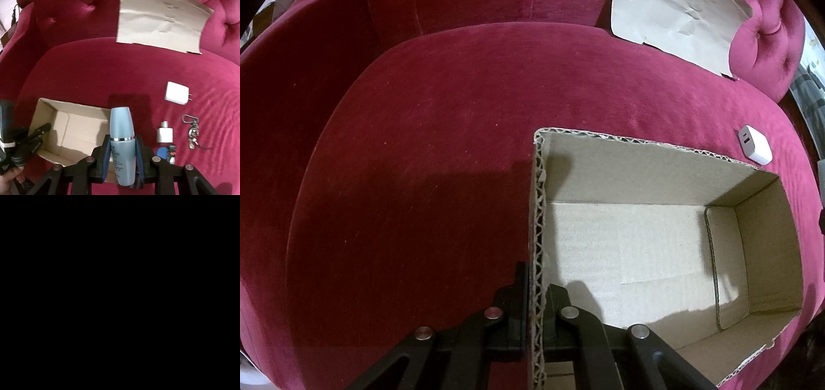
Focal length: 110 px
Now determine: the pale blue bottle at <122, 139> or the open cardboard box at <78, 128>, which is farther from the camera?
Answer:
The open cardboard box
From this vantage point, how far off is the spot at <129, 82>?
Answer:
0.279 meters
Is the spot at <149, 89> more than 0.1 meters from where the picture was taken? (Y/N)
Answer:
Y
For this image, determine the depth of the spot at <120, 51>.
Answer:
0.335 meters
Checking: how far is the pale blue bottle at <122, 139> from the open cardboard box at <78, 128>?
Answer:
0.170 meters
